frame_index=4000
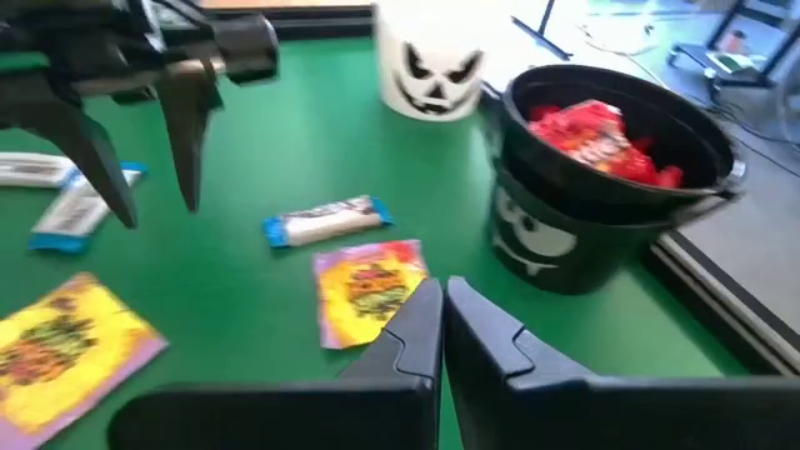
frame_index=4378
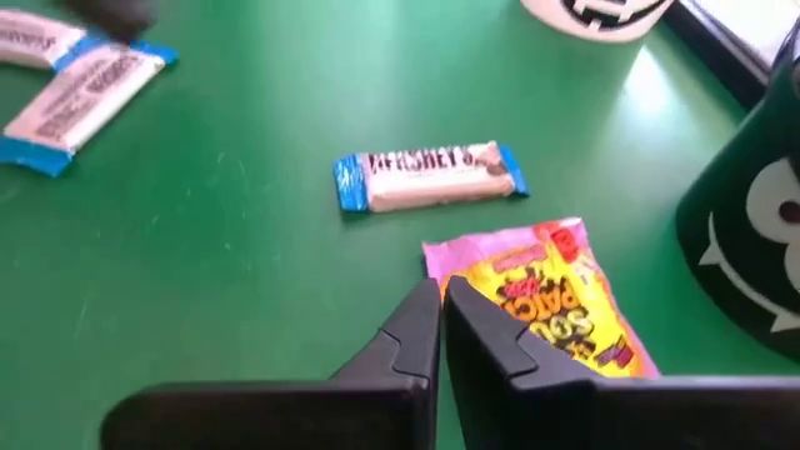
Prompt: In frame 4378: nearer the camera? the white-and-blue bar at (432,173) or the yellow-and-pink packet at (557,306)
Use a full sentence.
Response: In the comparison between the white-and-blue bar at (432,173) and the yellow-and-pink packet at (557,306), the closer to the camera is the yellow-and-pink packet.

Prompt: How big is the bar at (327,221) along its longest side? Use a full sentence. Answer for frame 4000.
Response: Measured along its longest side, the bar at (327,221) is about 93 millimeters.

